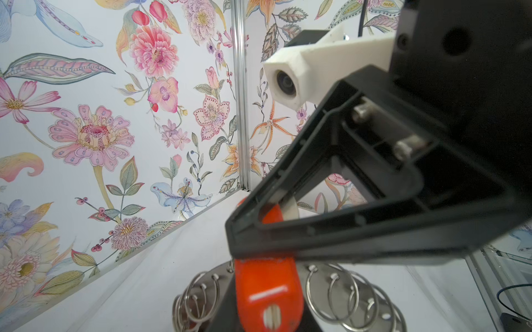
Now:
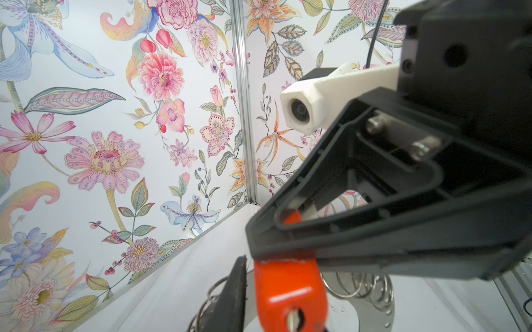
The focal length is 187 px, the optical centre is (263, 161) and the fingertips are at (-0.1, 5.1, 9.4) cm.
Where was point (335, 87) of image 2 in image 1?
[323, 57]
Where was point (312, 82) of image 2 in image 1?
[298, 50]
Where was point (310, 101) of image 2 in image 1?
[296, 74]
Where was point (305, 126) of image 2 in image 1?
[292, 100]
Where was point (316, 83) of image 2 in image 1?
[302, 51]
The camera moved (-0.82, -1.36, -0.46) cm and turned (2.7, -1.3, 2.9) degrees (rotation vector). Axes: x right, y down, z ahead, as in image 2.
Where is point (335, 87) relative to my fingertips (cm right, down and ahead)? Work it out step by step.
Match in image 1: (323, 57)
Lens distortion: small, but non-square pixels can throw off triangulation
Depth by eye ≈ 13.1 cm
Right of the camera ≈ 5.1 cm
Down from the camera ≈ -4.9 cm
Offset = (right, down, depth) - fingertips = (5.1, -4.9, 13.1) - (-0.1, 5.1, 9.4) = (5.2, -10.0, 3.7) cm
Between the fingers? no
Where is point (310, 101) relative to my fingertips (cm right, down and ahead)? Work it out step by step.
Match in image 1: (296, 74)
Lens distortion: small, but non-square pixels can throw off triangulation
Depth by eye ≈ 13.9 cm
Right of the camera ≈ 3.5 cm
Down from the camera ≈ -4.2 cm
Offset = (right, down, depth) - fingertips = (3.5, -4.2, 13.9) - (-0.1, 5.1, 9.4) = (3.6, -9.3, 4.5) cm
Between the fingers? no
